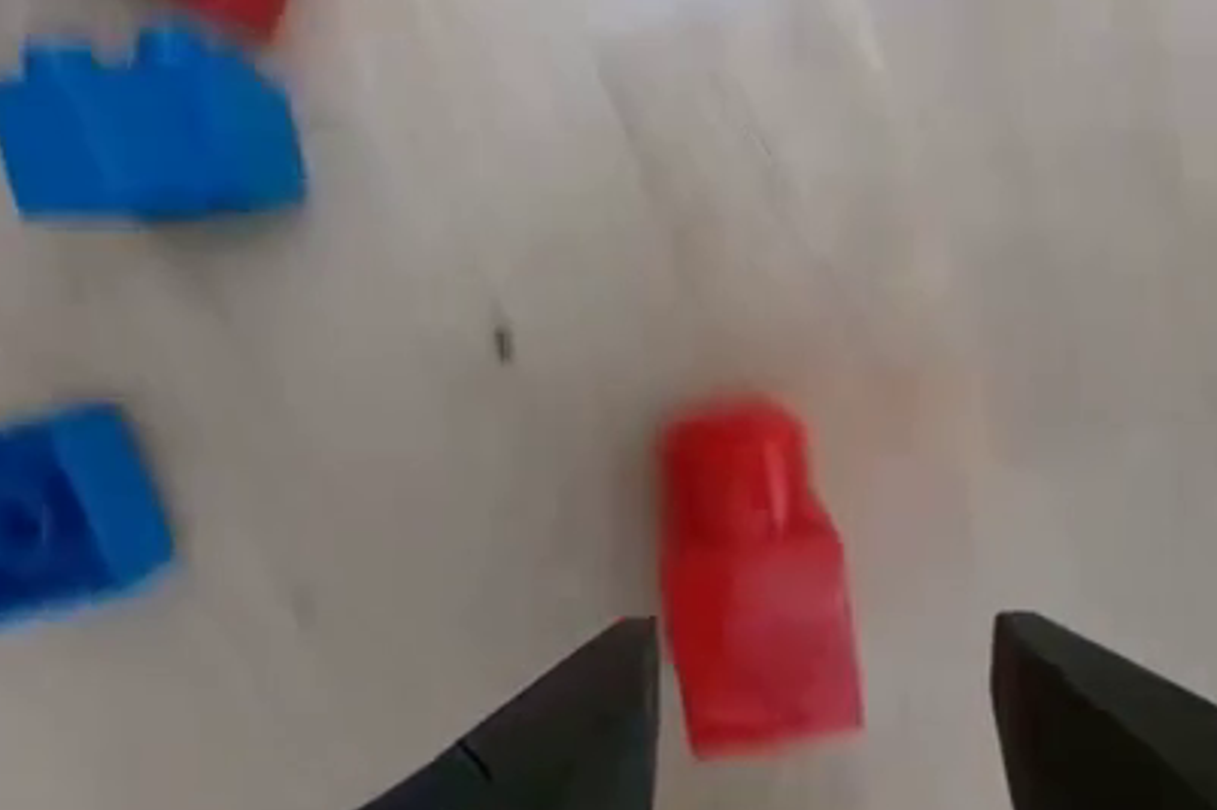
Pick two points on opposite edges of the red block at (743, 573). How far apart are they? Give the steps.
True size ~ 3.1 cm
Edge pixels: (660, 586), (844, 559)
Size in the image = sqrt((844 - 660)**2 + (586 - 559)**2) = 186 px
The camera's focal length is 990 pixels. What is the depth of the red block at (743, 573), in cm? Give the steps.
Distance from the camera = focal length * true size / size in the image = 990 * 3.1 / 186 = 16.5 cm
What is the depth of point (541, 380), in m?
0.183
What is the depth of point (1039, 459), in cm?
19.4
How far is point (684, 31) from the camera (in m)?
0.168
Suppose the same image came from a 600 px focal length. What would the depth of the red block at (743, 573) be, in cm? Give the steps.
Distance from the camera = focal length * true size / size in the image = 600 * 3.1 / 186 = 10.0 cm
